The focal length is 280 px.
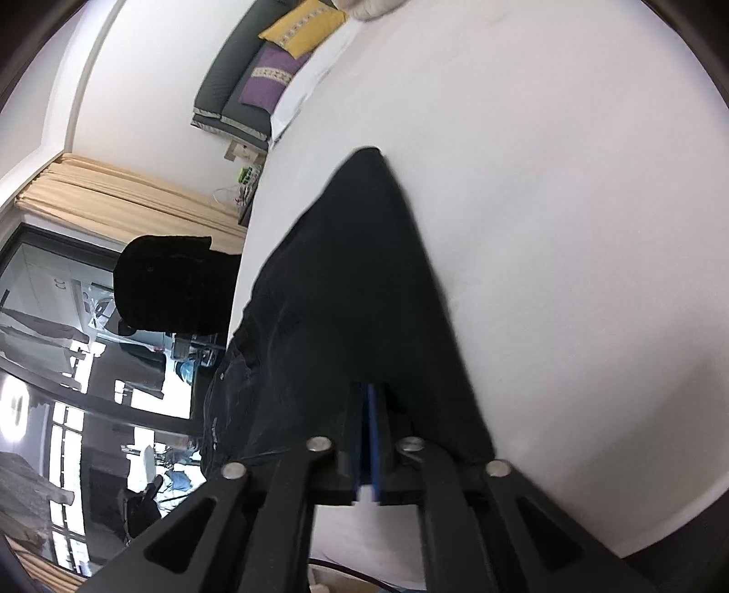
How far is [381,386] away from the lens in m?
0.115

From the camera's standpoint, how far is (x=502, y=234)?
91 mm

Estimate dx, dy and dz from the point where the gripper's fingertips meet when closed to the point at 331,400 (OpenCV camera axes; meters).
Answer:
(-0.019, 0.010, 0.020)

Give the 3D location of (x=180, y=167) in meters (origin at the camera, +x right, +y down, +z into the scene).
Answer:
(-1.333, -1.079, 1.516)

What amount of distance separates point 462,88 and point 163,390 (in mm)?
3006

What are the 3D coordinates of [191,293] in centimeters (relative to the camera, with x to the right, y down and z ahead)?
(-87.5, -11.0, 123.8)

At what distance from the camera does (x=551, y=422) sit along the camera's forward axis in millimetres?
61

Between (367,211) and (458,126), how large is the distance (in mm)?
75

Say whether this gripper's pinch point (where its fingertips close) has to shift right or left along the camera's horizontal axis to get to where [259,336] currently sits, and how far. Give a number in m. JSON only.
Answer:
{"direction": "left", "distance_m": 0.106}

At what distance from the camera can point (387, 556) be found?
0.298 ft

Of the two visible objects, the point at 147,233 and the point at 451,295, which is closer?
the point at 451,295

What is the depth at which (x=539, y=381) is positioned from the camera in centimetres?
6.8

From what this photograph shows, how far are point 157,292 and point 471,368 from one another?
4.945 feet

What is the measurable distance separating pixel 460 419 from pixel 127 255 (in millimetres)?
1639

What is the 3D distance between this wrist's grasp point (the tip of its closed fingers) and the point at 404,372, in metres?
0.028

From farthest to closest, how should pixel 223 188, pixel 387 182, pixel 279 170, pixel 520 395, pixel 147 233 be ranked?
pixel 223 188
pixel 147 233
pixel 279 170
pixel 387 182
pixel 520 395

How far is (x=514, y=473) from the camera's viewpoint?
0.062 metres

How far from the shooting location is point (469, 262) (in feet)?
0.335

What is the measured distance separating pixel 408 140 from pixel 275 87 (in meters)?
1.392

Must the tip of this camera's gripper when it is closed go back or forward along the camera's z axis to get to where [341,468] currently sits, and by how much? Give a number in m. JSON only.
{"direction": "back", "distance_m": 0.058}

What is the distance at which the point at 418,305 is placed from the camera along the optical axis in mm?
113

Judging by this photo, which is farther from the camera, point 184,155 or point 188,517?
point 184,155

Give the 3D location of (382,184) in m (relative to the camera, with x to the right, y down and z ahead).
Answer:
(0.011, -0.077, 0.153)

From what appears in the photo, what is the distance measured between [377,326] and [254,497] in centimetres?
9.0

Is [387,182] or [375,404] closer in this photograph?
[375,404]

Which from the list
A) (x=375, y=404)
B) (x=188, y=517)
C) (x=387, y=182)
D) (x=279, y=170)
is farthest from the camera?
(x=279, y=170)

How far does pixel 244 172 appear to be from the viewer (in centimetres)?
159.9
